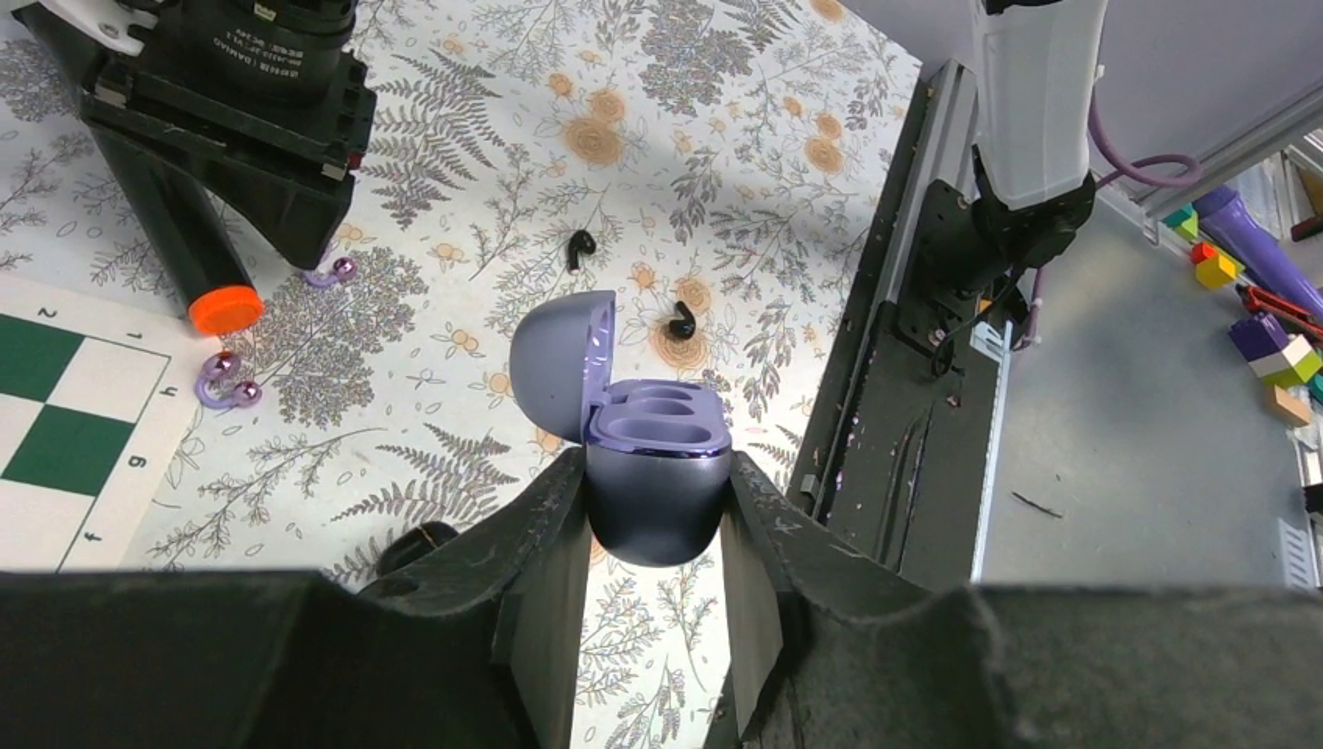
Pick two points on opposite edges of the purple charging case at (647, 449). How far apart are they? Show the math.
True size ≈ 5.5 cm
Endpoints: (558, 298), (705, 547)
Size in the image = √((705 − 558)² + (547 − 298)²) = 289 px
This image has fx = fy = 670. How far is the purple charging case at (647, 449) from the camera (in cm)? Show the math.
Distance from the camera = focal length × true size ÷ size in the image = 670 × 5.5 ÷ 289 = 12.8 cm
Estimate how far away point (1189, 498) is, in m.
0.603
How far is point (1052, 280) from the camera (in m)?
0.653
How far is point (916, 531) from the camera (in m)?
0.472
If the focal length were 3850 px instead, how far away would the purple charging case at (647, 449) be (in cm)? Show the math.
Distance from the camera = focal length × true size ÷ size in the image = 3850 × 5.5 ÷ 289 = 73.3 cm
